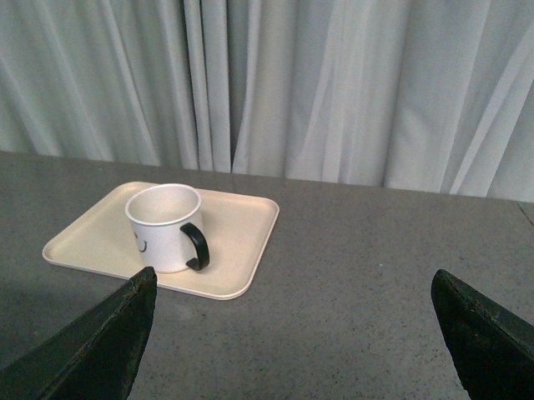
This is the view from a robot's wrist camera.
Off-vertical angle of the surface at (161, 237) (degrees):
5
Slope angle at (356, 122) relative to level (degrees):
87
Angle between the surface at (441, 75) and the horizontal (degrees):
85
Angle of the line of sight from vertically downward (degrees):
59
